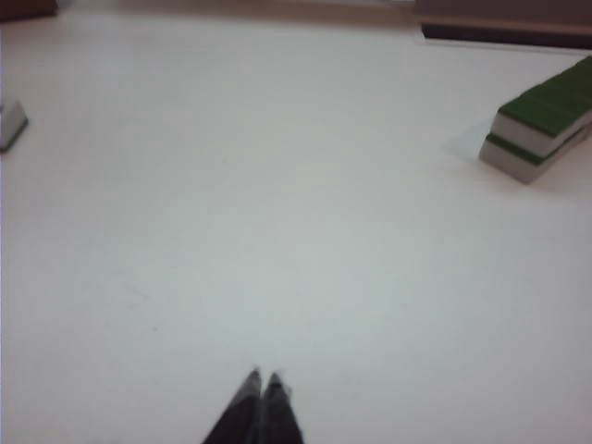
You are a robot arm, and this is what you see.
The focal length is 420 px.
### The spot at <578, 375> vs the spot at <555, 139>: is the first one farther from the camera?
A: No
B: Yes
A: No

### Report the depth value at the spot at <432, 95>.
A: 240 mm
B: 676 mm
C: 403 mm
D: 143 mm
C: 403 mm

### Need depth of the spot at <573, 153> from the camera.
A: 345 mm
B: 484 mm
C: 246 mm
A: 345 mm

### What's the z-distance of the spot at <548, 429> from the camera?
A: 185 mm
B: 98 mm
A: 185 mm

### What's the camera's distance to the spot at <200, 273>?
A: 613 mm
B: 989 mm
C: 236 mm
D: 380 mm
C: 236 mm

### Say the depth of the spot at <185, 150>.
A: 319 mm
B: 180 mm
A: 319 mm

